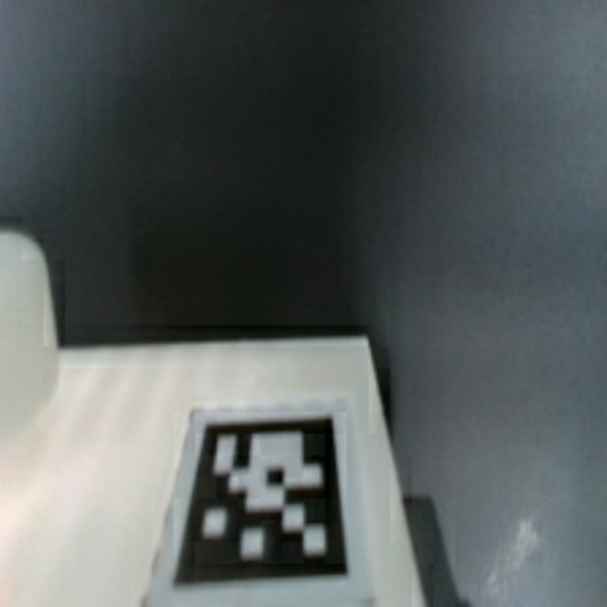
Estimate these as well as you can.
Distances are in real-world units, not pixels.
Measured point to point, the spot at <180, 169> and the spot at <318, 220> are 1.0 inches apart.
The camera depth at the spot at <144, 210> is 3.0 inches.
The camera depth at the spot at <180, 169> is 2.9 inches.
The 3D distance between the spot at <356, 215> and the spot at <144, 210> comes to 1.5 inches.
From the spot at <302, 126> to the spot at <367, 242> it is 0.7 inches.
